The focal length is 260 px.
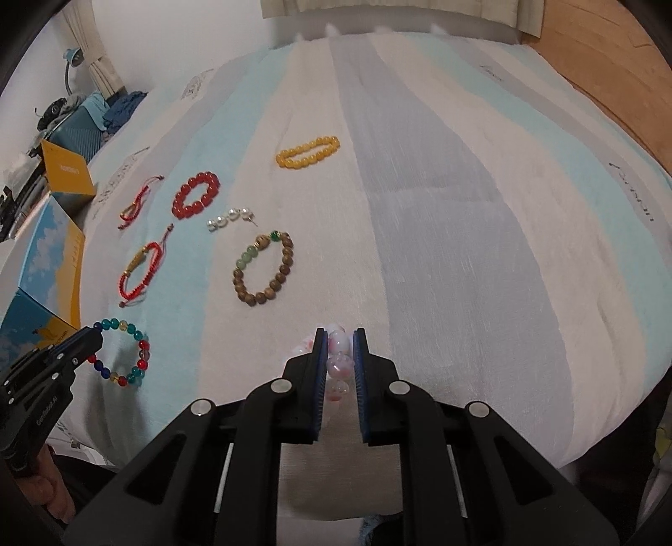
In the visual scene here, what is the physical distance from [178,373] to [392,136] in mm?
353

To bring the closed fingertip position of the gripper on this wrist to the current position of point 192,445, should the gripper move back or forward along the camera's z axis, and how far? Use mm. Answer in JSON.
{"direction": "back", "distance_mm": 83}

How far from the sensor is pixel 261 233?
22.7 cm

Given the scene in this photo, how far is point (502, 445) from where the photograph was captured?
4.8cm

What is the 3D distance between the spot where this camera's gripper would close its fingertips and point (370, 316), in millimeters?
54

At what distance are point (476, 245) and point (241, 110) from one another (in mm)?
519

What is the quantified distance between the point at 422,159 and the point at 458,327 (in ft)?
0.641

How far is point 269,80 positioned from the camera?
0.542 metres

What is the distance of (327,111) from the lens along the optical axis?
369 millimetres

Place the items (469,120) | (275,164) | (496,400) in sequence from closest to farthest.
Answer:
(496,400), (275,164), (469,120)

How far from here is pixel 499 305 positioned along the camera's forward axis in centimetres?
17.2

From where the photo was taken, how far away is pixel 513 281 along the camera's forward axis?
18.0 cm

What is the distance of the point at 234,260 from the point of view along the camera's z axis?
0.707ft

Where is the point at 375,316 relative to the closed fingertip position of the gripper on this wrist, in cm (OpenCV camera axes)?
(2.2, -0.7, 5.1)

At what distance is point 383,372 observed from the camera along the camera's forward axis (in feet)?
0.287

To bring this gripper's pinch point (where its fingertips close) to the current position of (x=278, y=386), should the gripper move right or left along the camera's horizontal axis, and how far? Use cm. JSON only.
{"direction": "left", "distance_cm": 2.2}

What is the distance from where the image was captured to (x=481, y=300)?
0.176 meters

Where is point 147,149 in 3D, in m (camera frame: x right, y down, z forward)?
(-0.474, -0.299, 0.437)

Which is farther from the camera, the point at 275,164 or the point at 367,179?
the point at 275,164

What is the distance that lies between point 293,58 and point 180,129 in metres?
0.479

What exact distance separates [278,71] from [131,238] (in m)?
0.651

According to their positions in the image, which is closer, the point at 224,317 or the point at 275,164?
the point at 224,317

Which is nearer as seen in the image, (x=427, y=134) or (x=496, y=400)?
(x=496, y=400)

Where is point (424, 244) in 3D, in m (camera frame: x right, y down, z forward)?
(0.067, -0.024, 0.206)

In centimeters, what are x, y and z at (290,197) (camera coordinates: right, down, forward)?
(-5.3, -7.7, 25.0)

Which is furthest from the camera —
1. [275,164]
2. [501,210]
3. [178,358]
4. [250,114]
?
[250,114]

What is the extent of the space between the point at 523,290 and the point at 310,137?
31.1 cm
